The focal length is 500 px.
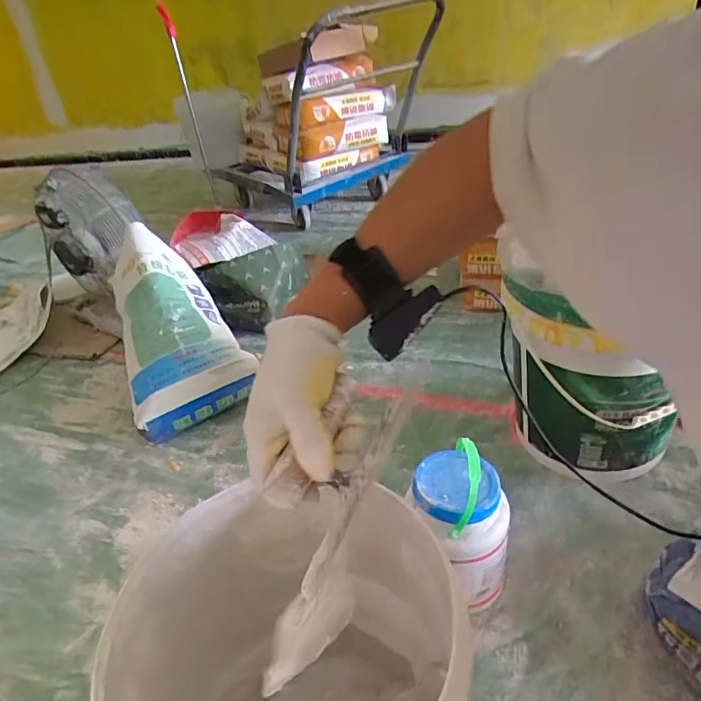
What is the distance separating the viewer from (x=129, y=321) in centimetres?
108.6

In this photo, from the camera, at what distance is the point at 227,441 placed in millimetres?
1092

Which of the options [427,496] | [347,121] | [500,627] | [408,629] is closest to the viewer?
[408,629]

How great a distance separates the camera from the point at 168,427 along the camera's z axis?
106.6 cm

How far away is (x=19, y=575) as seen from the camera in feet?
2.814

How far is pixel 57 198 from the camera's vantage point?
1.274 m

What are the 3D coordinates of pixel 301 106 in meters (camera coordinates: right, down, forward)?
(-0.153, -0.764, 1.561)

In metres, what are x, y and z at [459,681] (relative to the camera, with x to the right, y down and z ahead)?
(0.080, 0.242, 0.365)

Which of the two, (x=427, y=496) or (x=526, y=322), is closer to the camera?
(x=427, y=496)

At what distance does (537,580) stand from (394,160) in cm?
156.6

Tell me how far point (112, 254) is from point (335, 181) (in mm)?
811

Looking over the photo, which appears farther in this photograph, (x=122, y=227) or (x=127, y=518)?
(x=122, y=227)

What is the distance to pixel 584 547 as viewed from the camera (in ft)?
2.562

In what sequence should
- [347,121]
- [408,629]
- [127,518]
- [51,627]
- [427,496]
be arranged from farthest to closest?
[347,121]
[127,518]
[51,627]
[427,496]
[408,629]

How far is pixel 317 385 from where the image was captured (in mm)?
380

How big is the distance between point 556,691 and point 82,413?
43.42 inches

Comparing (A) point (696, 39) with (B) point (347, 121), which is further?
(B) point (347, 121)

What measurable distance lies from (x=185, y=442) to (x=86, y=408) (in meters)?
0.310

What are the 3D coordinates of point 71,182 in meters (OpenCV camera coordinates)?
(-0.699, -0.419, 1.248)

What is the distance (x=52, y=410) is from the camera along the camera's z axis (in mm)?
1220

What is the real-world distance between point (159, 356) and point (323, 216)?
3.900 ft

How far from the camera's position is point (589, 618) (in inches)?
27.10

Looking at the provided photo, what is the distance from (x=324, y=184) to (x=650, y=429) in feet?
4.435
